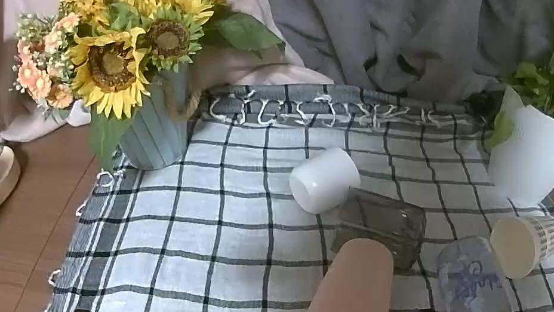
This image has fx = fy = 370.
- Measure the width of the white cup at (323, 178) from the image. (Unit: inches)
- about 3.3 inches
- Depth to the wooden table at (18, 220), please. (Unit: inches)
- about 18.3 inches
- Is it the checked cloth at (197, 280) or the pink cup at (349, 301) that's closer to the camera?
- the pink cup
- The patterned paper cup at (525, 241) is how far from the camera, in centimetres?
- about 32.4 centimetres
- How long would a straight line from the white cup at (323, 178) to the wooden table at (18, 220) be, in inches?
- about 17.1 inches
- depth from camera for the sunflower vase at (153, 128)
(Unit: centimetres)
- about 45.7 centimetres
